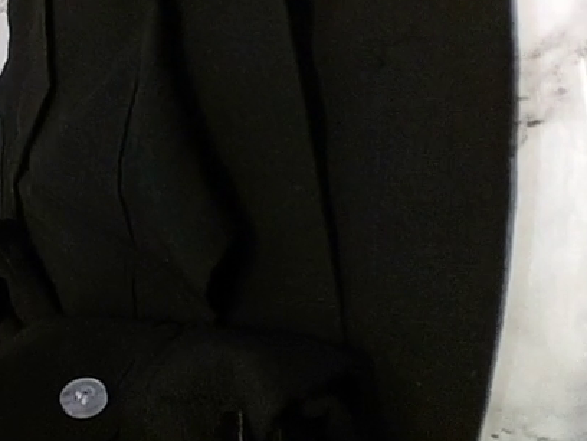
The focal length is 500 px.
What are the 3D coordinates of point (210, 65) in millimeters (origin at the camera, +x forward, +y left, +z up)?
(122, 21, 40)

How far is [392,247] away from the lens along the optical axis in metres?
0.09

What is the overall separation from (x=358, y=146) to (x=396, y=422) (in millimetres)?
55

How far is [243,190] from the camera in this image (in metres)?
0.12

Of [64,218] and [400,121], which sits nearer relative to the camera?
[400,121]

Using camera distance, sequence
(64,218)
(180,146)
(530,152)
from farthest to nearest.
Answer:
1. (64,218)
2. (180,146)
3. (530,152)

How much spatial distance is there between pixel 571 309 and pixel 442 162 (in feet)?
0.11

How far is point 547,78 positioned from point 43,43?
0.19 meters

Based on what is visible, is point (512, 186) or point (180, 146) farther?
point (180, 146)

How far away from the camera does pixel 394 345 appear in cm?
9.3

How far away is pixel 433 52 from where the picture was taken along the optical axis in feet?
0.28

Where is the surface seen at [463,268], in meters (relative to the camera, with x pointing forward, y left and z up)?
(0.084, -0.030, -0.009)

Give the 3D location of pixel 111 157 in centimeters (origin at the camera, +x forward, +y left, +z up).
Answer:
(14.9, 5.8, 2.0)

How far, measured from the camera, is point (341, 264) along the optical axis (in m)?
0.10

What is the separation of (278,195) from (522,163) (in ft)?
0.18

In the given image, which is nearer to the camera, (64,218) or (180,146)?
(180,146)

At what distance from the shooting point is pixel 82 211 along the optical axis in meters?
0.17

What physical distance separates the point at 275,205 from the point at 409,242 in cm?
3.3

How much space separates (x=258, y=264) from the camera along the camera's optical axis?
0.12 m

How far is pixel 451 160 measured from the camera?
85 mm

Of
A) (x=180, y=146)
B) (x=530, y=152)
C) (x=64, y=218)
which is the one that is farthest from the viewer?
(x=64, y=218)

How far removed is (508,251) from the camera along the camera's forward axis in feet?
0.26

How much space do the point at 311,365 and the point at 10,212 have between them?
0.20m
